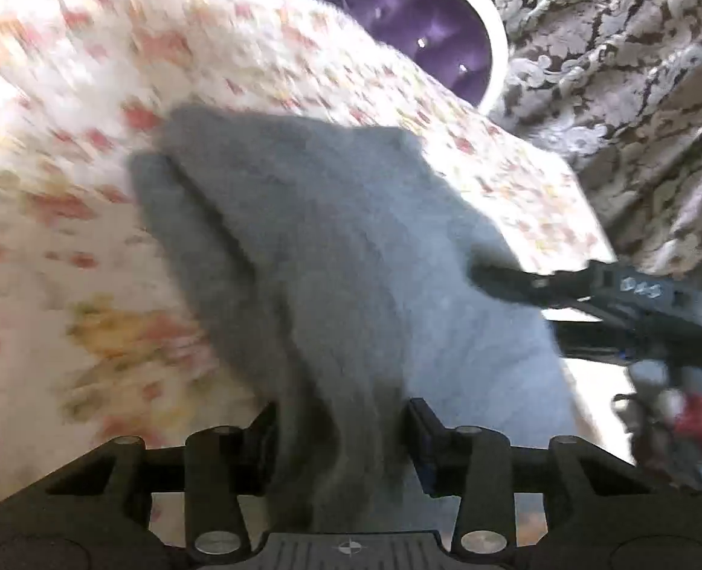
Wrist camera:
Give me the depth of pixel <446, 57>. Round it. about 0.68 m
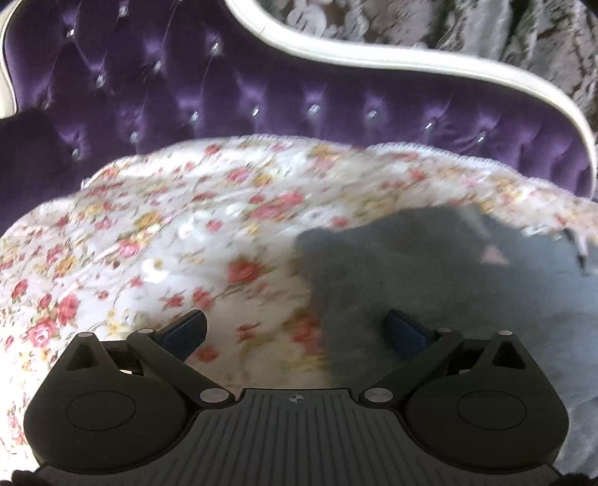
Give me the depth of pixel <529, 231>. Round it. about 0.21 m
